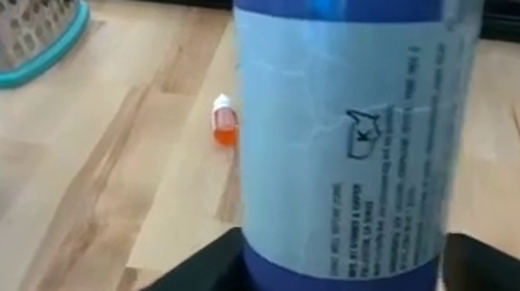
Prompt: What's the lateral misalignment of the small orange cap located at 224,122 relative to the jaws? Measure in m. Round it.
Response: 0.07 m to the left.

Prompt: What distance along the pointing axis separates the jaws from the small orange cap located at 224,122? Measure in m. Round it.
Response: It's 0.28 m.

